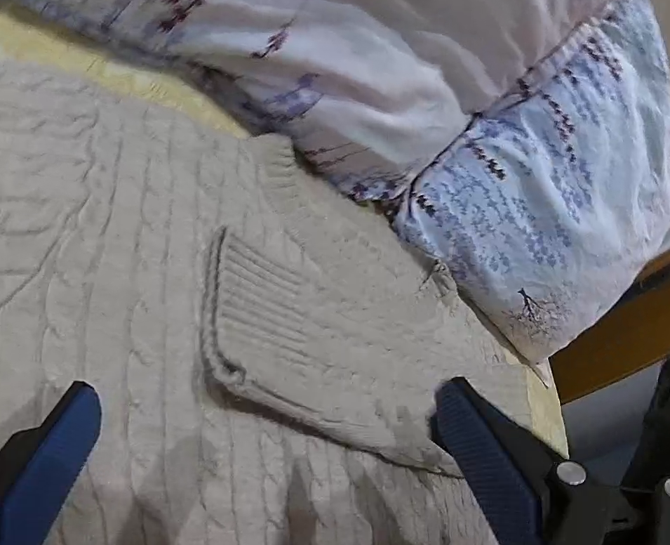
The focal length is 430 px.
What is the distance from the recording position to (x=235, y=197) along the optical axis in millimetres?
205

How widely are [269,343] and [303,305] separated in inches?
1.45

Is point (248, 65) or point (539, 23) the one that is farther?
point (539, 23)

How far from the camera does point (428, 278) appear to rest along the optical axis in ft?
1.181

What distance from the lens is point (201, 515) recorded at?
121mm

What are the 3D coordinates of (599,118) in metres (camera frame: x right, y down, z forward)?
(0.245, -0.135, 0.319)

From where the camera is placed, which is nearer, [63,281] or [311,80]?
[63,281]

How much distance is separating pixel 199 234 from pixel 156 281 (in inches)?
1.40

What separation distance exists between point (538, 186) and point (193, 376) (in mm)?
316

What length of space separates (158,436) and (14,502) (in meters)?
0.070

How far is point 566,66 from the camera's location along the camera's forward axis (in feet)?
0.980

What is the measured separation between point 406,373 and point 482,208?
0.154 meters

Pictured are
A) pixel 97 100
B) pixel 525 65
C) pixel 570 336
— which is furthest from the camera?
pixel 570 336

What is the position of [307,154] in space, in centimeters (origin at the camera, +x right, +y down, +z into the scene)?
(-1.7, -7.8, 27.8)

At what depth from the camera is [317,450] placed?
0.179 metres

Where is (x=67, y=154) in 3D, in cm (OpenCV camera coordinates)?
(-9.8, -4.4, 13.3)

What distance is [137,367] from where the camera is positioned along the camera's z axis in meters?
0.126

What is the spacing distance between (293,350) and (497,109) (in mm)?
272

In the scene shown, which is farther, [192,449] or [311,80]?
[311,80]

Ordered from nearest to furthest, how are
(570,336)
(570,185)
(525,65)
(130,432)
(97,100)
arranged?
(130,432)
(97,100)
(525,65)
(570,185)
(570,336)

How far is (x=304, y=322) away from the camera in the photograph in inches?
8.25

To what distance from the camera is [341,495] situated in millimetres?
178

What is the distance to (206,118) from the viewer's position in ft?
0.718
